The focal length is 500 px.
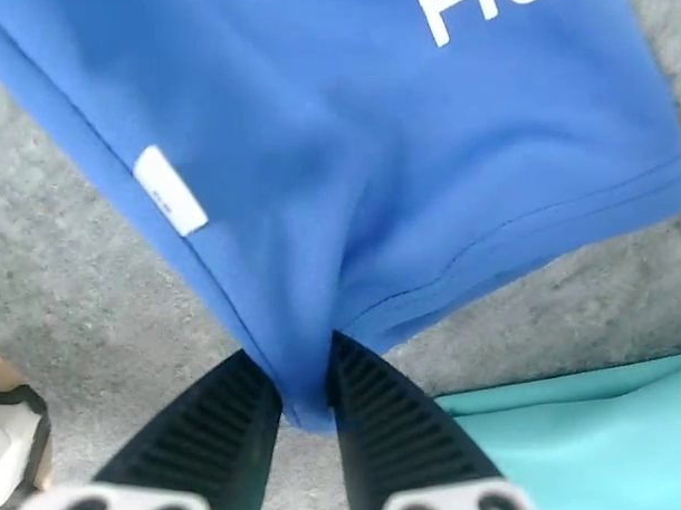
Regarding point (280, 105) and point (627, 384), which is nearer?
point (280, 105)

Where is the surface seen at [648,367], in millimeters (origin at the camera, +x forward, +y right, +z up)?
(185, 113, -42)

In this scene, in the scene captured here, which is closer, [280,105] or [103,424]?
[280,105]

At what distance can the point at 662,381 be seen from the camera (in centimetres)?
17.7

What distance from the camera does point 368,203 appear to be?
0.149 m

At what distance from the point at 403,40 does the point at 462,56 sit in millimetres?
17

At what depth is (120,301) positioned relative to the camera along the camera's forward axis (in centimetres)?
19.2

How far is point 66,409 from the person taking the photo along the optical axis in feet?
0.709

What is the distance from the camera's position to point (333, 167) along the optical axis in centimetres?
14.4

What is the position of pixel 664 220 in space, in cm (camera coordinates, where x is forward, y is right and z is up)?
(16.4, 10.6, 1.1)

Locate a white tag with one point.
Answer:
[170,190]

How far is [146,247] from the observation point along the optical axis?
0.594 feet

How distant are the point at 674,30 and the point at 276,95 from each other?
0.115m

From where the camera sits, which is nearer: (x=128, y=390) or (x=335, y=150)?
(x=335, y=150)

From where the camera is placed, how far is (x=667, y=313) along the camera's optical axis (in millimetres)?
181

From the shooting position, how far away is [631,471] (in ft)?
0.615

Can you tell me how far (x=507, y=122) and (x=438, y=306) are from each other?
0.201 ft

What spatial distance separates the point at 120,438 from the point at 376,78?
18.7 centimetres
